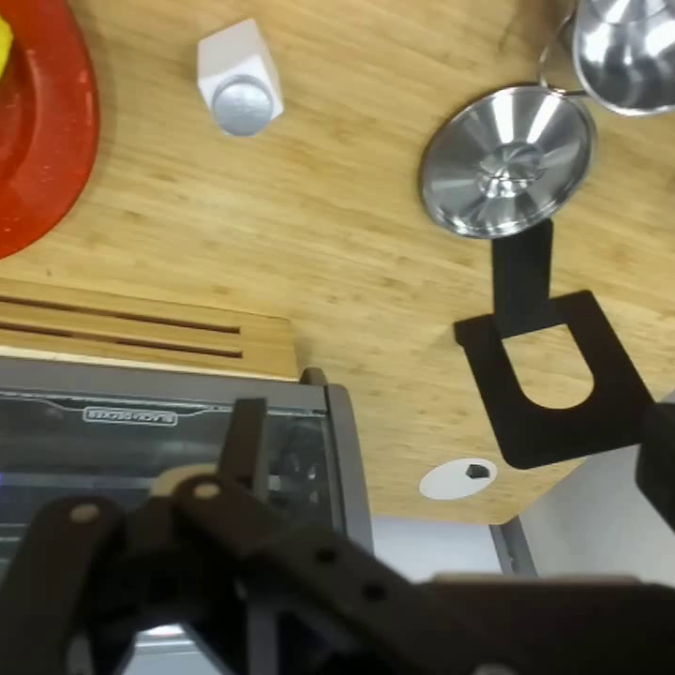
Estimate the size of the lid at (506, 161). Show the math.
True span: about 12.4 cm
Endpoints: (424, 203), (591, 119)
Apparent span = sqrt((591 - 424)^2 + (203 - 119)^2) = 187 px
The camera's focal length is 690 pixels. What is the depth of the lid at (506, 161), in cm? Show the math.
Distance from the camera = focal length * true span / apparent span = 690 * 12.4 / 187 = 45.8 cm
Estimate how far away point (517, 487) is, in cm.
89.5
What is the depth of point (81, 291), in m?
0.520
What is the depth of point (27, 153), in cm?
41.6
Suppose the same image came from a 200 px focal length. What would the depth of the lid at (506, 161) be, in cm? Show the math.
Distance from the camera = focal length * true span / apparent span = 200 * 12.4 / 187 = 13.3 cm
